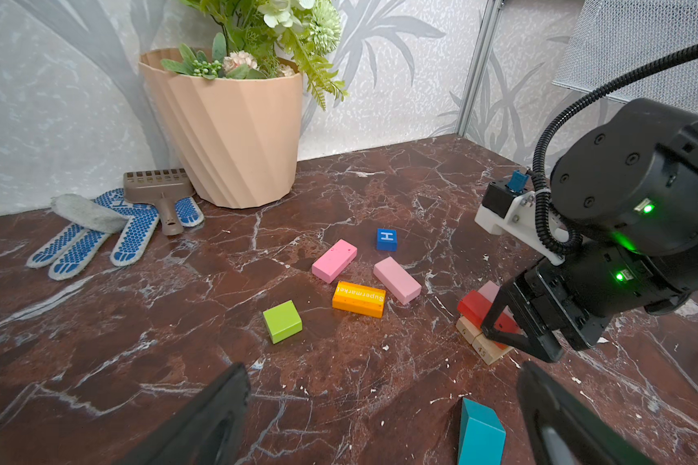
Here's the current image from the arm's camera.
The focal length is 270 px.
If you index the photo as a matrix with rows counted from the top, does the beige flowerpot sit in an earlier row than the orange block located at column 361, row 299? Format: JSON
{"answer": "yes"}
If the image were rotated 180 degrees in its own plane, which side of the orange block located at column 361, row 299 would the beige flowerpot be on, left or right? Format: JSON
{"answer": "right"}
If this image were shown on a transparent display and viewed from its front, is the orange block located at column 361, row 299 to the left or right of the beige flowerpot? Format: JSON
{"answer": "right"}
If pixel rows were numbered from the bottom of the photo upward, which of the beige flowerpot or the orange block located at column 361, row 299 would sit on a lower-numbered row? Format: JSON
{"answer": "the orange block"}
